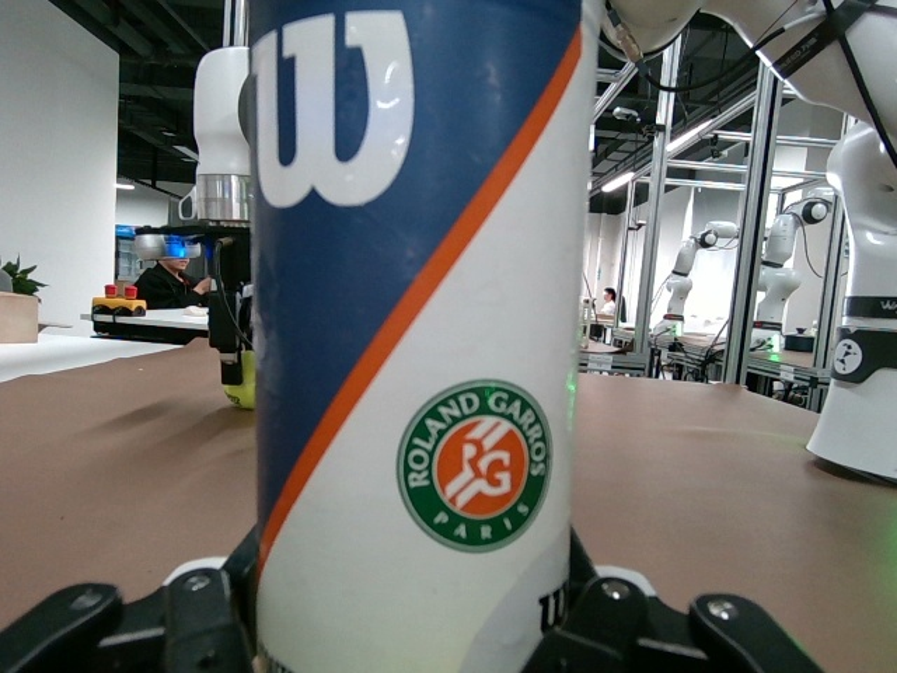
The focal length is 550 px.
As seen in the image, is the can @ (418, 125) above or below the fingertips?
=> In the image, the can @ (418, 125) is above the fingertips.
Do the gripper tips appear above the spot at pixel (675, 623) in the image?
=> Yes.
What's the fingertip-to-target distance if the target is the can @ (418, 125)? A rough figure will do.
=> That's about 0.13 m.
